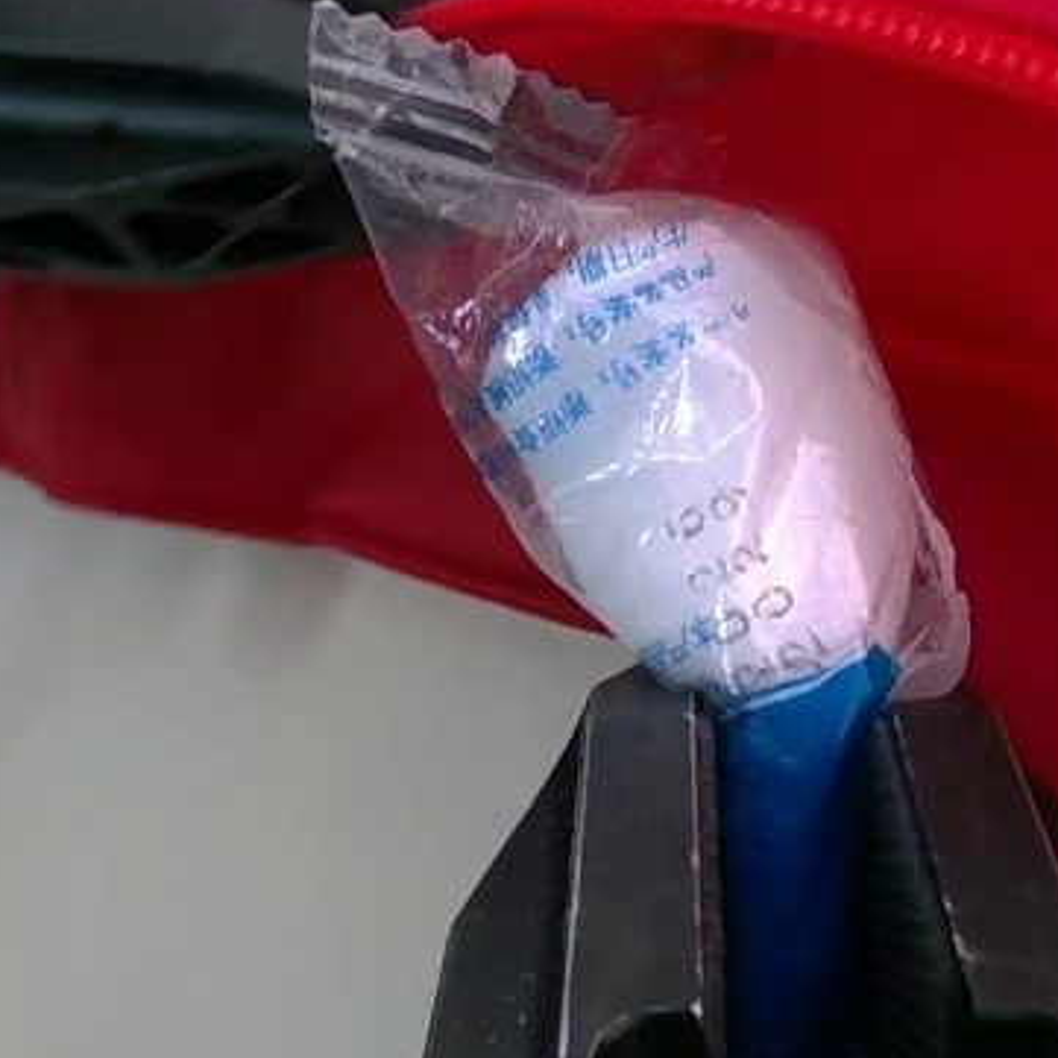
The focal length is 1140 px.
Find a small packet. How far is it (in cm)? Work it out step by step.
Pixel: (649, 356)
Edges: (554, 578), (904, 436)
Apparent size = √((904 − 554)² + (578 − 436)²) = 378 px
Real size ≈ 2.7 cm
Depth = focal length × real size / apparent size = 1140 × 2.7 / 378 = 8.1 cm
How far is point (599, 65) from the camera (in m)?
0.09
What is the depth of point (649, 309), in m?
0.08
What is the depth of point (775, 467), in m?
0.08
